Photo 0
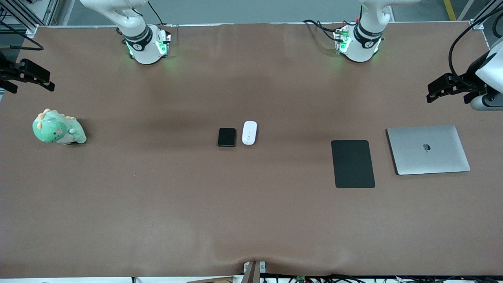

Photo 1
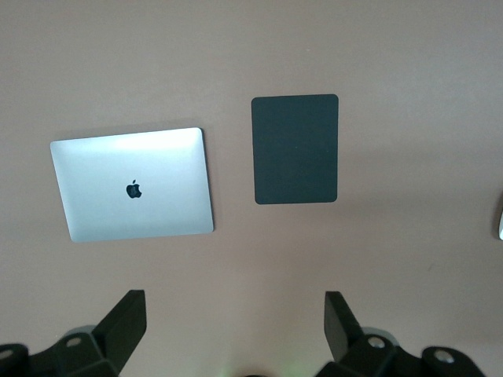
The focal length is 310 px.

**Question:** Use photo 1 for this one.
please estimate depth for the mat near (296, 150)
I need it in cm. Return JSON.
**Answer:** {"answer_cm": 59.3}

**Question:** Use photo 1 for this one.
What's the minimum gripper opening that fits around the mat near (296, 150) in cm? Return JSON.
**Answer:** {"answer_cm": 16.3}

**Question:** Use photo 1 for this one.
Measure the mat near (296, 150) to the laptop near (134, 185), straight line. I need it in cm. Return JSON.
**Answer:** {"answer_cm": 33.1}

